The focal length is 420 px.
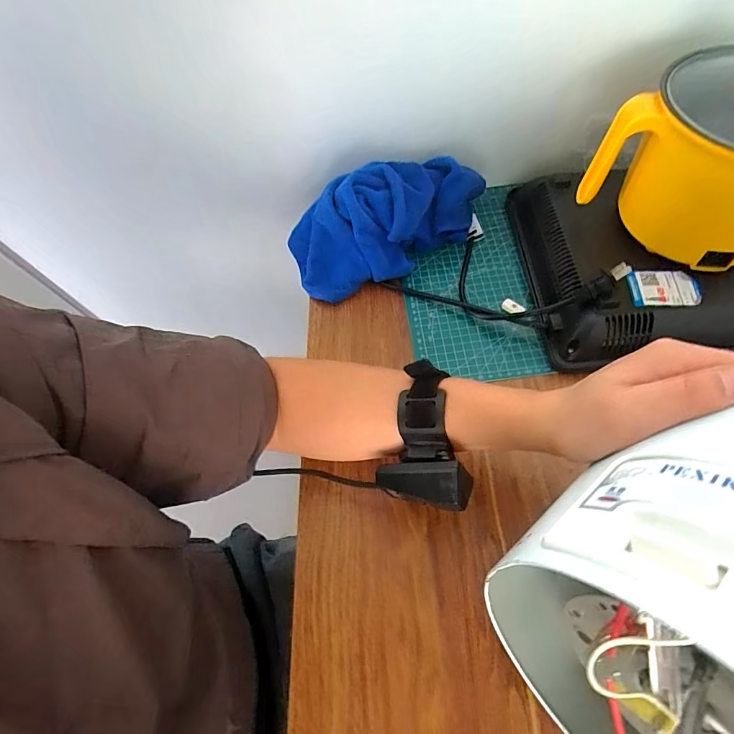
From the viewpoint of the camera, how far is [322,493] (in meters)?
0.377

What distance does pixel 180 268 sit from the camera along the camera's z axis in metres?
0.690

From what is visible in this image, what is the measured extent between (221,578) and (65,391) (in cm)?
30.4

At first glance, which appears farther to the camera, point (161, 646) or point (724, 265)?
point (724, 265)

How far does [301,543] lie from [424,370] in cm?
18.6

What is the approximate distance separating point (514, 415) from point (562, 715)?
19.3 centimetres

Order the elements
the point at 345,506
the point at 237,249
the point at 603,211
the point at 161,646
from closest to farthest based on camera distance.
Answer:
1. the point at 161,646
2. the point at 345,506
3. the point at 603,211
4. the point at 237,249

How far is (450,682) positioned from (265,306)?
0.600 m

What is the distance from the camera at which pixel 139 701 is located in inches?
9.92

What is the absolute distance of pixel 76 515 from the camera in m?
0.218

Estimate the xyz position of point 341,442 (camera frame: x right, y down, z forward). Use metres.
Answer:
(-0.019, 0.061, 0.336)

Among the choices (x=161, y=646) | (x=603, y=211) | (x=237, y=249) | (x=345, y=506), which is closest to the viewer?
(x=161, y=646)

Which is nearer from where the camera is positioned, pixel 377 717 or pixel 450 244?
pixel 377 717

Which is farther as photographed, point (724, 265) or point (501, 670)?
point (724, 265)

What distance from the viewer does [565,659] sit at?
268 millimetres

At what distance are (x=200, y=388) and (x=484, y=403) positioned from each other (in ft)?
0.628

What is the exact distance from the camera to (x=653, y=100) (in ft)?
1.179

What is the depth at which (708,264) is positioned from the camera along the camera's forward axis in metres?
0.383

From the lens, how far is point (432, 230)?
18.64 inches

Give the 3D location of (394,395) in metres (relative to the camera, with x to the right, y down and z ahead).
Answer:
(0.023, 0.022, 0.315)

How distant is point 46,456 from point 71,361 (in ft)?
0.191

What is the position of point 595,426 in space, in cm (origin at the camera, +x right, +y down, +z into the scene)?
(12.8, 3.3, 22.1)

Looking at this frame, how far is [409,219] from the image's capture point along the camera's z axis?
45.9 centimetres
